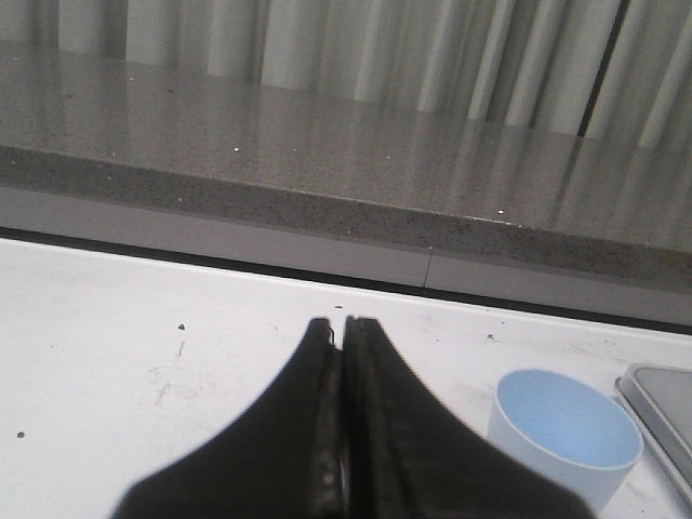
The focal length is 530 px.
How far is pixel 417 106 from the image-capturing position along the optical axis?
3.733 feet

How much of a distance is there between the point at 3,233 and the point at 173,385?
0.30 metres

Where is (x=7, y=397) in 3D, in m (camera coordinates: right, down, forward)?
(-0.220, 0.105, 0.346)

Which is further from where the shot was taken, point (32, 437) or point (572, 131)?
point (572, 131)

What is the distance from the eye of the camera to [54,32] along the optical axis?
1128mm

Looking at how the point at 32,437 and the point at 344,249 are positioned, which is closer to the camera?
the point at 32,437

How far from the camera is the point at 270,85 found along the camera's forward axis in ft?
3.69

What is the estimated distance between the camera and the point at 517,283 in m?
0.56

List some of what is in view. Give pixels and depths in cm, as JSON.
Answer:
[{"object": "cup", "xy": [564, 439], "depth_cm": 31.4}]

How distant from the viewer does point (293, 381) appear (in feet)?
0.30

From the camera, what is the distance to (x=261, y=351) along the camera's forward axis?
0.43 m

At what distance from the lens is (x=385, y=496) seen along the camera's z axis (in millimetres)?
65

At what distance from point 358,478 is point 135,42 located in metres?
1.20

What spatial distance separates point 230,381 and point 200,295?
0.12m

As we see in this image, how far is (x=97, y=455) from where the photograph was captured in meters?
0.32

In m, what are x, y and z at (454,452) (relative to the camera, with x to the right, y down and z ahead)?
(0.014, 0.028, 0.069)

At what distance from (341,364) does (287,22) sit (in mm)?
1070
